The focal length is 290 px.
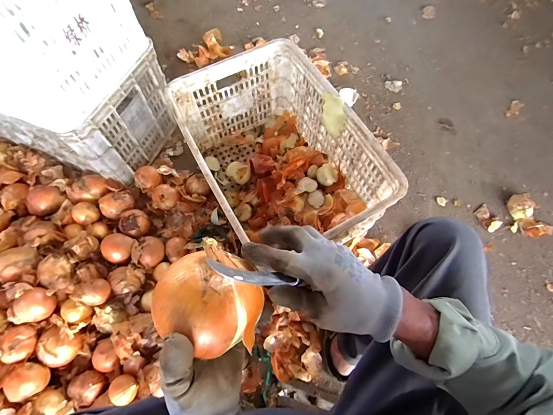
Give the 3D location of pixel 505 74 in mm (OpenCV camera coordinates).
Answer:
(775, -448, 984)

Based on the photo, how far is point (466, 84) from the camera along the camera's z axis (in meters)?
1.001

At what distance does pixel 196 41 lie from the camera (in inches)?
44.68

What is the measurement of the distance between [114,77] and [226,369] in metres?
0.696

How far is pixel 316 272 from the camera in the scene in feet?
0.914

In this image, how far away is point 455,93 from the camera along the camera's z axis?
39.42 inches

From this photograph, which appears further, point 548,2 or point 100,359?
point 548,2

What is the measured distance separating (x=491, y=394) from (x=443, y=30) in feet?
4.047

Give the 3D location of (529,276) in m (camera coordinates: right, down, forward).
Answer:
(0.650, 0.178, 0.748)

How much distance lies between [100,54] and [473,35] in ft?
4.023

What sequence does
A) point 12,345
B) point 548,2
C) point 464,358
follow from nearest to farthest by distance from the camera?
point 464,358
point 12,345
point 548,2

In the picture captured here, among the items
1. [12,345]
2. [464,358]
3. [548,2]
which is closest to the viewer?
[464,358]

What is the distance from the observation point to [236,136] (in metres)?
0.958

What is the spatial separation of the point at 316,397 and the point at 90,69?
0.884m

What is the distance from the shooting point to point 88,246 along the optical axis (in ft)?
2.447

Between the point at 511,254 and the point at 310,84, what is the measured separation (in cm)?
69.6

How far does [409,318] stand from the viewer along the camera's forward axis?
0.942 ft

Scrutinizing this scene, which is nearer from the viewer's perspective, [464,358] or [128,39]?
[464,358]

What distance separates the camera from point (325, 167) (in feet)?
2.627

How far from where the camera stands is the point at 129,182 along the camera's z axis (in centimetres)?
86.8

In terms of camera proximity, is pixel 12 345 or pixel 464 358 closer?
pixel 464 358

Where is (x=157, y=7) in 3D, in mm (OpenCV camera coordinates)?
(-474, -796, 1157)

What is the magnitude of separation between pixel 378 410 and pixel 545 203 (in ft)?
2.565
